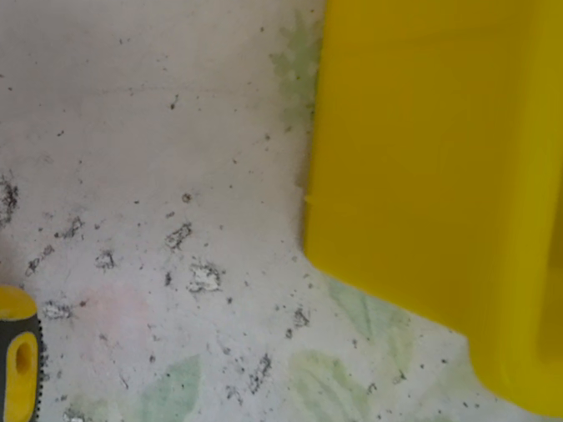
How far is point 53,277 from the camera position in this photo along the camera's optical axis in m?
0.16

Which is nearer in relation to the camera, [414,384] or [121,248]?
[121,248]

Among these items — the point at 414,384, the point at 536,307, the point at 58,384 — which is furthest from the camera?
the point at 414,384

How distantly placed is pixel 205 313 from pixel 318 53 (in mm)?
86

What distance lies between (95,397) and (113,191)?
0.06 m

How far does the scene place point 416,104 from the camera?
0.16m

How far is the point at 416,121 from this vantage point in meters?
0.16

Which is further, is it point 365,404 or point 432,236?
point 365,404

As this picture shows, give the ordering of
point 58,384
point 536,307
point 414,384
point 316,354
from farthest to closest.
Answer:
point 414,384 > point 316,354 > point 58,384 > point 536,307

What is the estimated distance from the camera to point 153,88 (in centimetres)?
16.4

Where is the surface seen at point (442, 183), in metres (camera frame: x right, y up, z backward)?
(0.033, 0.007, -0.148)

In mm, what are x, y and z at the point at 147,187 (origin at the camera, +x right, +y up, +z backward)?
(-40, 6, -168)

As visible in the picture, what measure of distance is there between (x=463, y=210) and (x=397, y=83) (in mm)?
36

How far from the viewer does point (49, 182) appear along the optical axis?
151mm

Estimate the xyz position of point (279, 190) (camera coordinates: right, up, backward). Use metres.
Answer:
(-0.002, 0.006, -0.192)

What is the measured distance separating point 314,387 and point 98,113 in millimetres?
114

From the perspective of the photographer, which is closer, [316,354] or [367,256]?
[367,256]

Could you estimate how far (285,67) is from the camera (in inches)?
7.39

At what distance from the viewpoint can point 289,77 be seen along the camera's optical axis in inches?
7.44

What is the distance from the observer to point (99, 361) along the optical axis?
0.548 feet

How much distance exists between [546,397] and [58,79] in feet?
0.43

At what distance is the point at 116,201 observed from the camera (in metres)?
0.16

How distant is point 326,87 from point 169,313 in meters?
0.08
